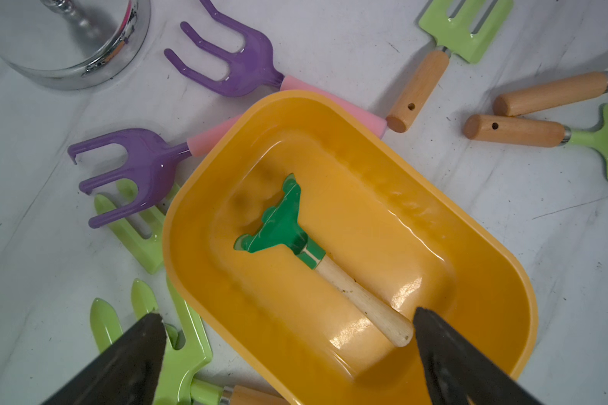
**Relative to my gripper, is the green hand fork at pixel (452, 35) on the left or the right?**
right

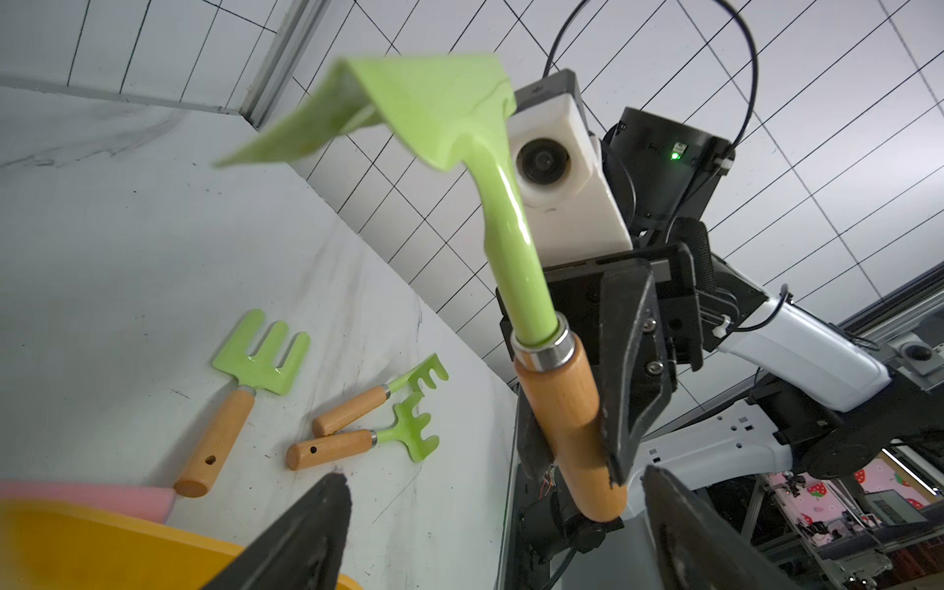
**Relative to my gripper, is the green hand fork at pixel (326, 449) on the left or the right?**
left

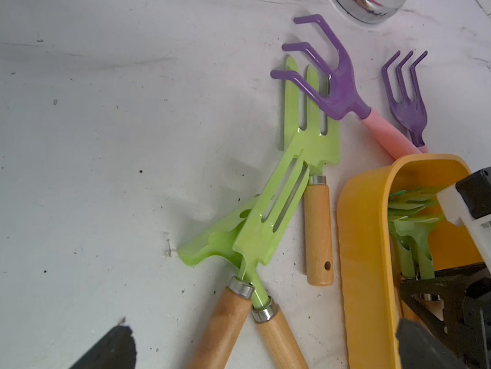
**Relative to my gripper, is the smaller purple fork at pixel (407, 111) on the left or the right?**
right

